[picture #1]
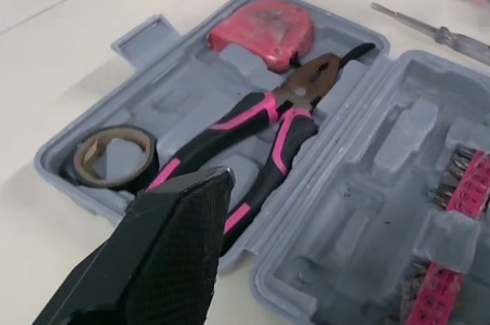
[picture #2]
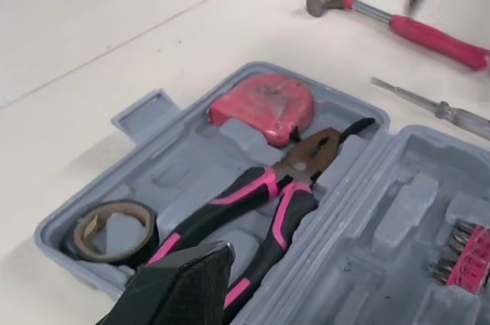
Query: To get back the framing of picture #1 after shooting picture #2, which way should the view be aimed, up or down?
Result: Down.
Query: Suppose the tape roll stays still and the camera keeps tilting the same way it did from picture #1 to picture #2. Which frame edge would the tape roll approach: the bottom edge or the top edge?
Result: The bottom edge.
